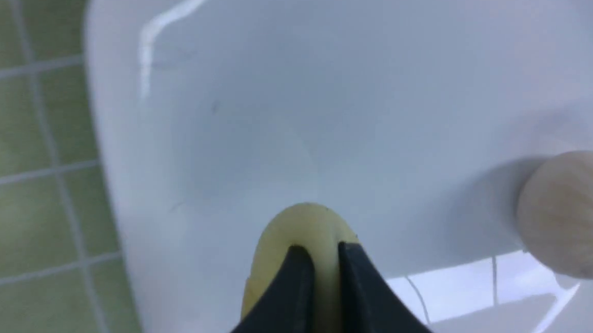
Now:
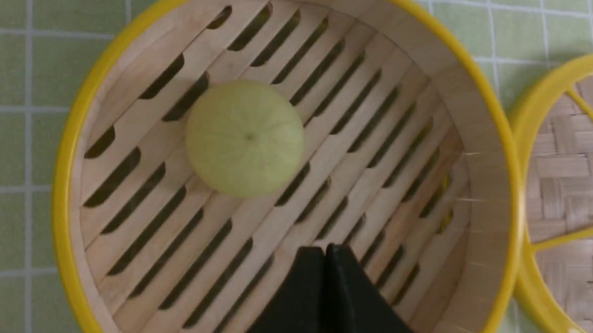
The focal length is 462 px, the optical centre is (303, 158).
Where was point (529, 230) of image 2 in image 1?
out of view
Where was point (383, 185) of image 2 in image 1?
out of view
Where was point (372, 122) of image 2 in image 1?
out of view
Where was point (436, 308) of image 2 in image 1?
out of view
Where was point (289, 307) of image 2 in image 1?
on the gripper
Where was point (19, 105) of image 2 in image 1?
out of view
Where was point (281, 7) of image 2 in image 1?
out of view
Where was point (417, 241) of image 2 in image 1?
out of view
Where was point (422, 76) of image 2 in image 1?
out of view
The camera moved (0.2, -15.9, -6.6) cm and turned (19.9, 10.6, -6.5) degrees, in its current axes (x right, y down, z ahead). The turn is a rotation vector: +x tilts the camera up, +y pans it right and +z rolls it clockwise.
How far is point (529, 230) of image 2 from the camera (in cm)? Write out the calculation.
Match in image 1: out of view, so can't triangulate
Depth ≈ 30.8 cm
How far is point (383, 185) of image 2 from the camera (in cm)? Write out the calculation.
Match in image 1: out of view, so can't triangulate
Depth ≈ 27.1 cm
